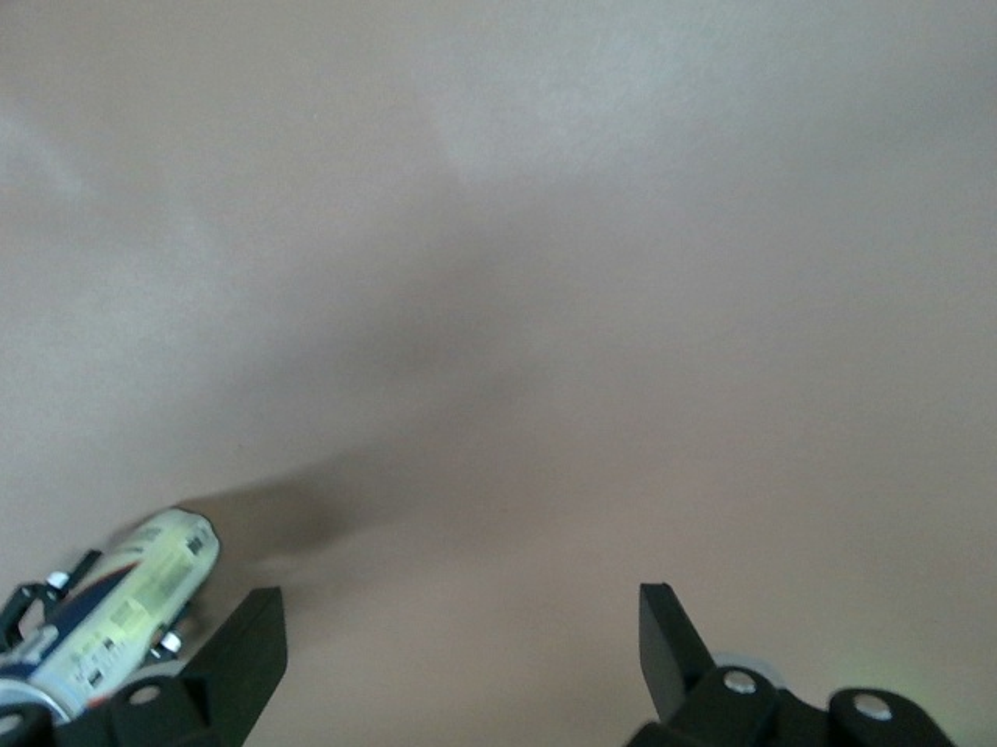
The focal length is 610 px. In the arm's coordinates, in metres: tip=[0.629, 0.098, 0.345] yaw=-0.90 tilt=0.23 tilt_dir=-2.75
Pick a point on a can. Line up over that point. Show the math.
Can: at (95, 638)
Where the gripper would land: (512, 305)
Gap right in the picture ~ -0.283 m
Gap up in the picture ~ -0.196 m
Picture right, in the arm's axes = (cos(yaw), sin(yaw)) = (cos(-0.90), sin(-0.90)) = (0.622, -0.783)
Picture up, in the arm's axes = (-sin(yaw), cos(yaw)) = (0.783, 0.622)
Move = gap right * picture right + gap up * picture up = -0.283 * (0.622, -0.783) + (-0.196) * (0.783, 0.622) = (-0.329, 0.100) m
New position = tip + move = (0.629, 0.098) + (-0.329, 0.100) = (0.300, 0.198) m
Length of the move = sqrt((-0.329)**2 + 0.100**2) = 0.344 m
Lined up before moving (within 0.02 m)? 0.344 >= 0.02, so no
